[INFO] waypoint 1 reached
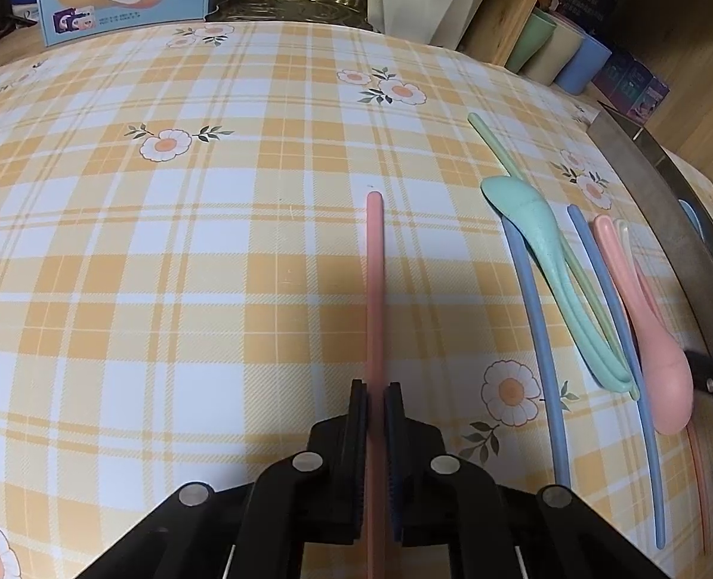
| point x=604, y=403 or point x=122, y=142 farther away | point x=122, y=142 |
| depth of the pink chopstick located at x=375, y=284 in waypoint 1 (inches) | 6.1 |
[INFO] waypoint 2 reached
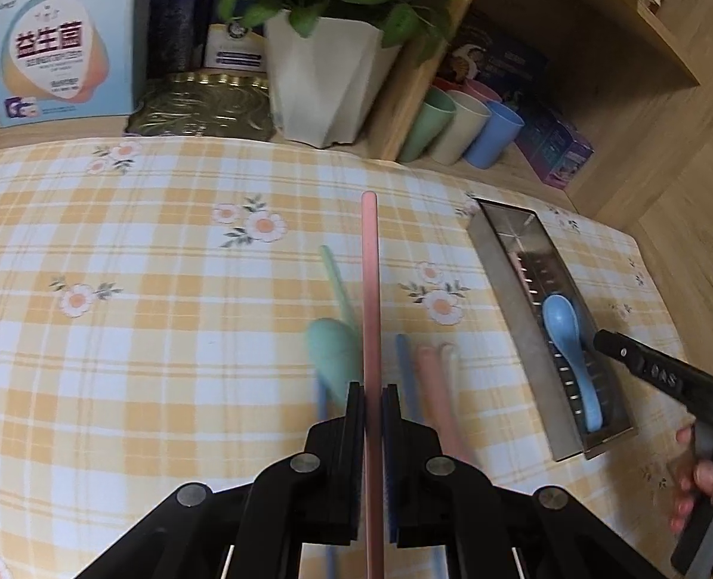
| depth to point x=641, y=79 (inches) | 16.4 |
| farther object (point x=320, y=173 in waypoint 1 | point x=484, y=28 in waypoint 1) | point x=484, y=28 in waypoint 1 |
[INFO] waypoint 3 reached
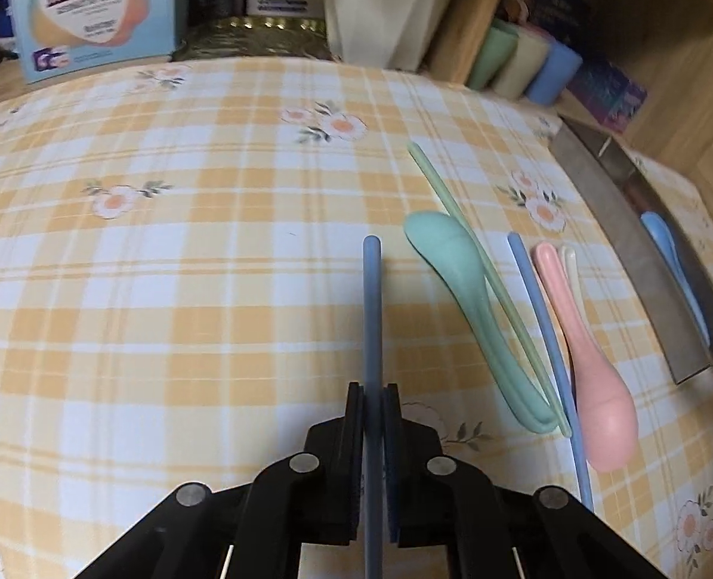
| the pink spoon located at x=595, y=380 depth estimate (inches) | 6.6 |
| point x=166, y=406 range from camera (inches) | 5.4 |
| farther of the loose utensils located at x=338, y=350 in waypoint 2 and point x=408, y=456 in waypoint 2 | loose utensils located at x=338, y=350 in waypoint 2 |
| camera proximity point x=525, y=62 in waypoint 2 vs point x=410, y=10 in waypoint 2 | point x=410, y=10 in waypoint 2 |
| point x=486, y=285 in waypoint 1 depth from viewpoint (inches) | 6.6 |
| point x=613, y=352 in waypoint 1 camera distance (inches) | 6.0 |
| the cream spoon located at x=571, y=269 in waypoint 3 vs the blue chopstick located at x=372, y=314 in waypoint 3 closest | blue chopstick |
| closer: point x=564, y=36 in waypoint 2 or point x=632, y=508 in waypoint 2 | point x=632, y=508 in waypoint 2 |
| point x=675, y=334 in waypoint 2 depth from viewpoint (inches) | 18.0 |
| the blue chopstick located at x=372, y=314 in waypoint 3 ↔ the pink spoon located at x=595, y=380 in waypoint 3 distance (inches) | 5.1 |
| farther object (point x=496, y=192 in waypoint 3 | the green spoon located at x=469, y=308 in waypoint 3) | point x=496, y=192 in waypoint 3 |
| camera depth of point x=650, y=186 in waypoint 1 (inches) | 9.5 |
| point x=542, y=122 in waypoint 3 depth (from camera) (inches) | 14.6 |
